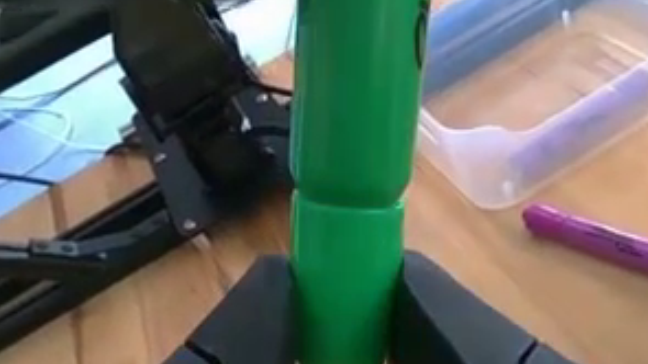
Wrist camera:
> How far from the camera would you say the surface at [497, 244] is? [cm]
46.8 centimetres.
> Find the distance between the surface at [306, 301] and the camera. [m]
0.094 metres.
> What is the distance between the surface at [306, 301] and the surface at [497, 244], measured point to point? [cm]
39.1 centimetres.
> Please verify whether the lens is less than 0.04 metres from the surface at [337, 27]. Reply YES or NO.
NO.
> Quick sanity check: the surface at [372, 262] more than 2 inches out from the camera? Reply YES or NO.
YES.
